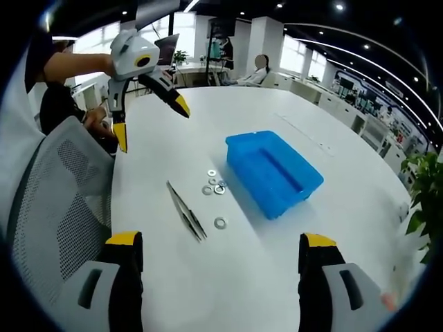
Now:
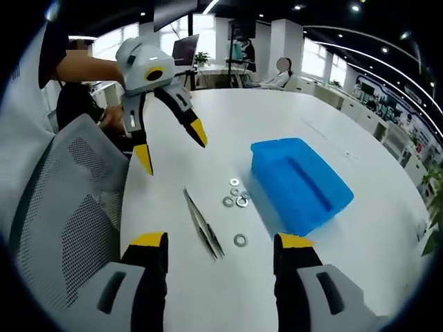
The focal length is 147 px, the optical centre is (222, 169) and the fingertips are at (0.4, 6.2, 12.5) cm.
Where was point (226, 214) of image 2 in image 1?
[206, 200]
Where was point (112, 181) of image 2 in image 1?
[99, 181]
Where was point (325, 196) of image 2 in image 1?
[297, 182]
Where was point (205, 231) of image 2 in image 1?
[188, 216]
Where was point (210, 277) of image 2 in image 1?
[195, 258]
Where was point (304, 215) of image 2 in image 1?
[277, 199]
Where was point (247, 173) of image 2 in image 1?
[223, 164]
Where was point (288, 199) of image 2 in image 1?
[261, 184]
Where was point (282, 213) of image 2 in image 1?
[257, 198]
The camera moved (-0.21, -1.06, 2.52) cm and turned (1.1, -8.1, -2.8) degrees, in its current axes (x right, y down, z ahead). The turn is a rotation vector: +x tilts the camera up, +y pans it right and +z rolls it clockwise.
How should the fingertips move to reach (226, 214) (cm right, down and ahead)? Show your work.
Match in image 1: (206, 200)
Lens distortion: small
With the camera's turn undone = (206, 200) rotated by (-1.1, 8.1, 2.8) degrees = (225, 202)
Disparity in y = 202 - 214 = -12 px
Pixels from centre = 202 - 169 = 33 px
Depth = (focal length * move down - pixels from centre * move ahead) / disparity = (147 * (-1.06) - 33 * 2.52) / (-12) = (-155.82 - 83.16) / (-12) = -238.98 / (-12) = 19.9 cm
Right of the camera: about 0.6 cm
Down from the camera: about 6.3 cm
From the fingertips = (right, down, depth) - fingertips = (0.6, 6.3, 19.9) - (0.4, 6.2, 12.5) = (0.2, 0.1, 7.4) cm
Would the fingertips close on that exact spot? no
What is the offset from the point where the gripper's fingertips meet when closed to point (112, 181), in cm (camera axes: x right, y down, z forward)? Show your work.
Match in image 1: (99, 181)
Lens distortion: too large to triangulate
Depth: about 24.6 cm
Right of the camera: about -23.4 cm
Down from the camera: about 2.6 cm
From the fingertips = (right, down, depth) - fingertips = (-23.4, 2.6, 24.6) - (0.4, 6.2, 12.5) = (-23.8, -3.6, 12.1) cm
Would the fingertips close on that exact spot? no
